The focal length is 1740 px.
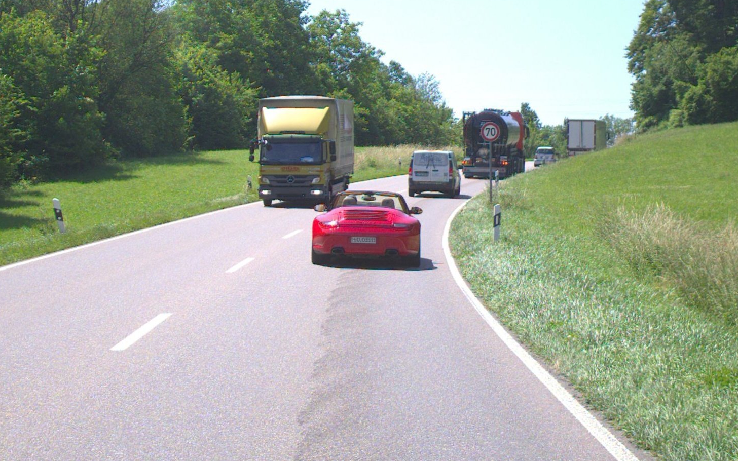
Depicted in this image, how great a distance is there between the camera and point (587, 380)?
13316mm

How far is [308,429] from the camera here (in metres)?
10.7

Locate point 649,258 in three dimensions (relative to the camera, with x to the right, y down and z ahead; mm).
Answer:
(5244, 517, 32644)

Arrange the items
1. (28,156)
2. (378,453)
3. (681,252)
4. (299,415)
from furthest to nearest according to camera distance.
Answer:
(28,156) > (681,252) > (299,415) > (378,453)

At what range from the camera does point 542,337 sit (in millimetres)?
16489

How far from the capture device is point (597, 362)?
14002 mm

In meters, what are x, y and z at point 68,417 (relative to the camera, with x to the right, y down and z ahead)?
(-1.92, 1.19, 11.08)

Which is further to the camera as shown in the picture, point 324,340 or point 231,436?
point 324,340

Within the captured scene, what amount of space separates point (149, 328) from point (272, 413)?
6.38m

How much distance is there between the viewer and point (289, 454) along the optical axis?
32.0 ft

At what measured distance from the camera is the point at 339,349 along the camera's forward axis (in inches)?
619

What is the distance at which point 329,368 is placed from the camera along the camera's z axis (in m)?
14.2

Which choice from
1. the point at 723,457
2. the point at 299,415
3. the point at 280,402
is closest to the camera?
the point at 723,457

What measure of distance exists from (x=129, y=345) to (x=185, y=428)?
202 inches

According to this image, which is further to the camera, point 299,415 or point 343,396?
point 343,396

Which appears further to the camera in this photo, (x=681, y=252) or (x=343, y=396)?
(x=681, y=252)

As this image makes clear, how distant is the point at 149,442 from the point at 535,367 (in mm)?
5161

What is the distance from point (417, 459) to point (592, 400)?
3.01 m

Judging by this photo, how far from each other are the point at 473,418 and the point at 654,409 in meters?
1.16

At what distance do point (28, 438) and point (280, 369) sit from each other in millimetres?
4090

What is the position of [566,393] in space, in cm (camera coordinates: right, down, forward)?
(145, 119, 1280)

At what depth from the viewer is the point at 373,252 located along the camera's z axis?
27.9 meters

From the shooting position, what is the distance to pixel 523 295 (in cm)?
2094
